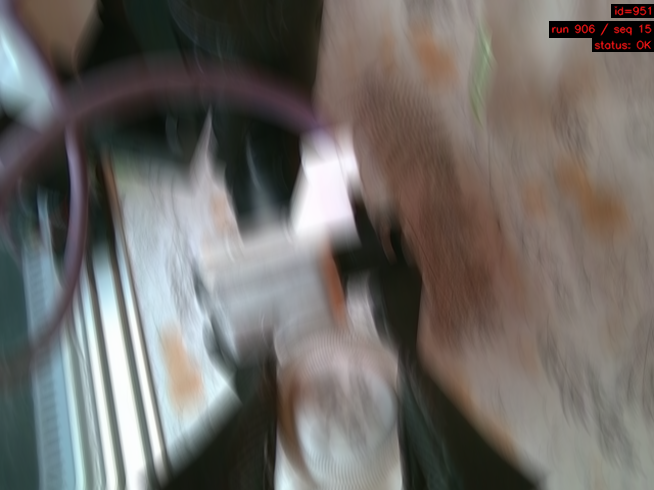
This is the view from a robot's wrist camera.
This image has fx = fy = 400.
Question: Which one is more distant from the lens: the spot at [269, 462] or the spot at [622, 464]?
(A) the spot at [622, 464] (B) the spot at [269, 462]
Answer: (A)

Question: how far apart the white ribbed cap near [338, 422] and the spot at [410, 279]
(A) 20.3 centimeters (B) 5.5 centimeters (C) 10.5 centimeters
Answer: (C)

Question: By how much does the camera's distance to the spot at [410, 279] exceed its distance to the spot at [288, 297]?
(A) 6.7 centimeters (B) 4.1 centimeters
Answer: (A)

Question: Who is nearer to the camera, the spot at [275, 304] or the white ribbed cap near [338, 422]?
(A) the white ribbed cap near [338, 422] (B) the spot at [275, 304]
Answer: (A)

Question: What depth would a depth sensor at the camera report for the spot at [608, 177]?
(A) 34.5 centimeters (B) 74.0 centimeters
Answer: (A)

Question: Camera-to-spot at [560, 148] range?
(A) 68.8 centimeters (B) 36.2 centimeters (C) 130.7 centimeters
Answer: (B)

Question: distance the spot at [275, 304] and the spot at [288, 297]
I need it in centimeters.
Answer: 0.4 centimeters

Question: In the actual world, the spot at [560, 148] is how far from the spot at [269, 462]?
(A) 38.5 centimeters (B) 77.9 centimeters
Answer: (A)

